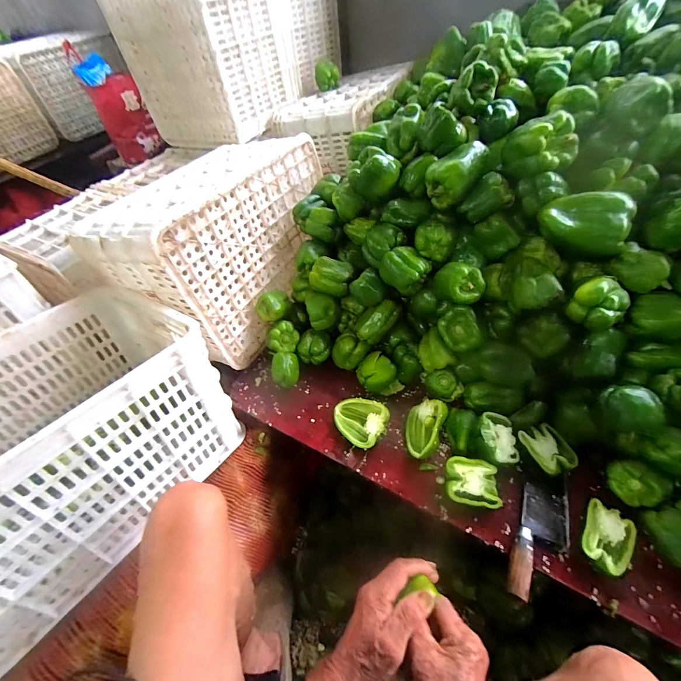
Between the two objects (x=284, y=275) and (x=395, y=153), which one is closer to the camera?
(x=395, y=153)

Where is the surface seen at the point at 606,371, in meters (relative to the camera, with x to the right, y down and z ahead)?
(0.418, 0.048, 0.526)

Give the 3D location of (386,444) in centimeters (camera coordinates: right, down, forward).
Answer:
(8.4, 18.9, 60.6)

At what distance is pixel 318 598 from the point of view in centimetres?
66.7

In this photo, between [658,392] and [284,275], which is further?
[284,275]

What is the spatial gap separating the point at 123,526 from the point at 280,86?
1.168 m

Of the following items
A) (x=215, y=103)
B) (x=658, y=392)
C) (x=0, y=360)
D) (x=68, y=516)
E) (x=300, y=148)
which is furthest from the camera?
(x=215, y=103)

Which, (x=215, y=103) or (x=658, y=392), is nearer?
(x=658, y=392)

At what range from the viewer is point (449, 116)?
586 mm

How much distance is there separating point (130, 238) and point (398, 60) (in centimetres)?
113.1

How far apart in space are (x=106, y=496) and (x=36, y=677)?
255 millimetres

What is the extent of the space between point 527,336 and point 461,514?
12.10 inches

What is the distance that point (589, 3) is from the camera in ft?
2.236

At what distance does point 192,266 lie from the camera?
1.922ft

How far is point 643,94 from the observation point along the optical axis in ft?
1.595

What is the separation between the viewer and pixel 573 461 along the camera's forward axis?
543 millimetres

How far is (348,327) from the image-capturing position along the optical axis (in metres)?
0.745

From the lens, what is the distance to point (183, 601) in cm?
33.4

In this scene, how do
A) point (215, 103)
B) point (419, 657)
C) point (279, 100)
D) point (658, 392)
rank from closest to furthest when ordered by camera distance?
point (419, 657), point (658, 392), point (215, 103), point (279, 100)

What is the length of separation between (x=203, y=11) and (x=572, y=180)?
0.850 meters

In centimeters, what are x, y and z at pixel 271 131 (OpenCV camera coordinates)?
(-20.8, -62.8, 100.8)

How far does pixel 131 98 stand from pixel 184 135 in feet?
2.650

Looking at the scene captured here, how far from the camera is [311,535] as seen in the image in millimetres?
768
